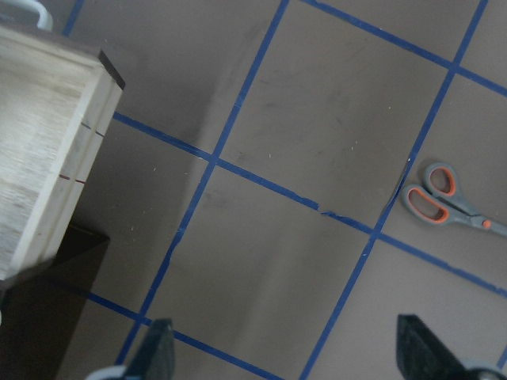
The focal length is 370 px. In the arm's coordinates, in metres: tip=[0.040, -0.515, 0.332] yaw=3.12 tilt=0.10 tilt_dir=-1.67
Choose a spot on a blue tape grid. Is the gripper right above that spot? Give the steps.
Blue tape grid: pixel (214, 158)
Spot straight below the gripper: (264, 233)
Gap right in the image ~ -0.065 m
Gap up in the image ~ 0.101 m
Image right, in the arm's axes = (cos(yaw), sin(yaw)) = (cos(3.12), sin(3.12)) = (-1.000, 0.022)
Image up, in the arm's axes = (-sin(yaw), cos(yaw)) = (-0.022, -1.000)
Move = gap right * image right + gap up * image up = -0.065 * (-1.000, 0.022) + 0.101 * (-0.022, -1.000) = (0.063, -0.102) m
New position = tip + move = (0.040, -0.515) + (0.063, -0.102) = (0.103, -0.617) m
Distance to move = sqrt(0.063**2 + (-0.102)**2) = 0.120 m
Lined up (within 0.02 m)? 0.120 >= 0.02, so no
